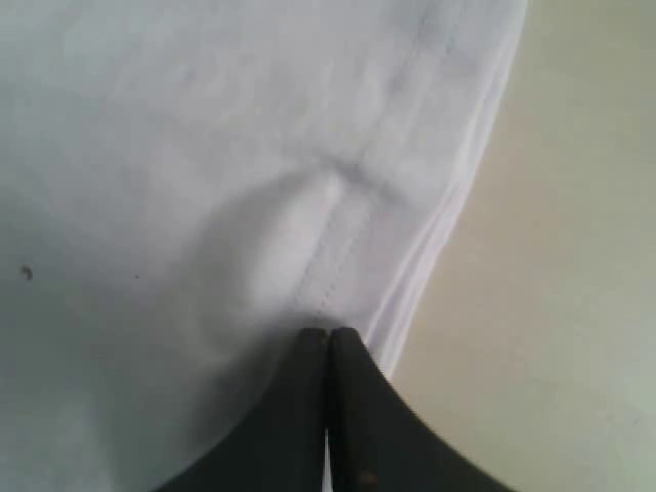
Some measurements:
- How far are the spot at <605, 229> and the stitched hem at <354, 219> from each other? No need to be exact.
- roughly 7 centimetres
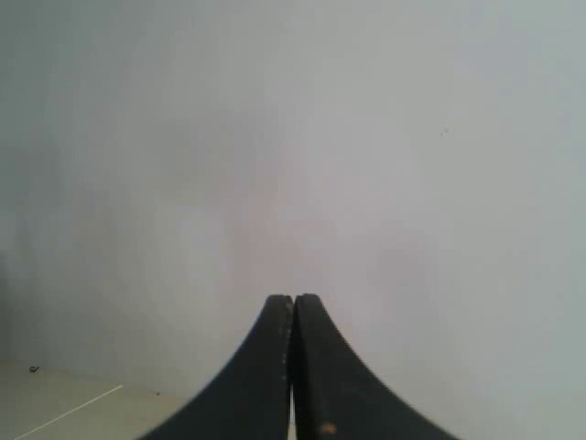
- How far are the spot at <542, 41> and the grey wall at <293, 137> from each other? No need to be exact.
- roughly 36 centimetres
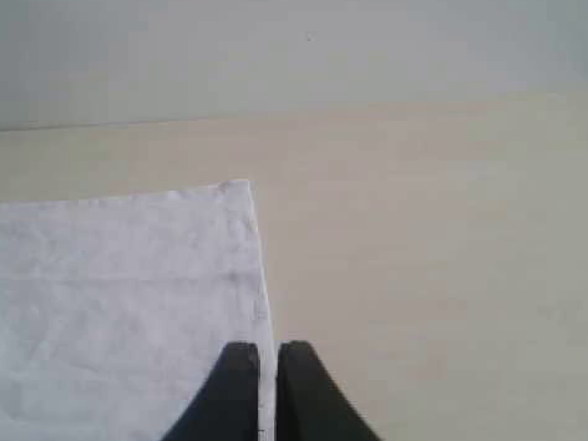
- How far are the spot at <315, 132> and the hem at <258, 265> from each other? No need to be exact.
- roughly 23 centimetres
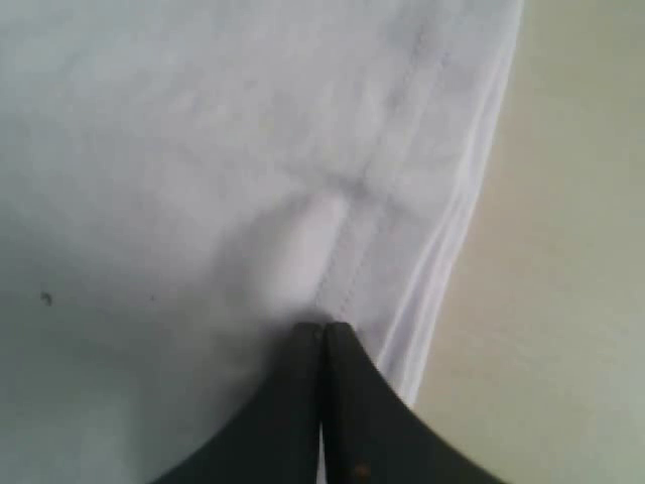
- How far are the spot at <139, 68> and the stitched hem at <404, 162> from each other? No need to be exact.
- roughly 7 centimetres
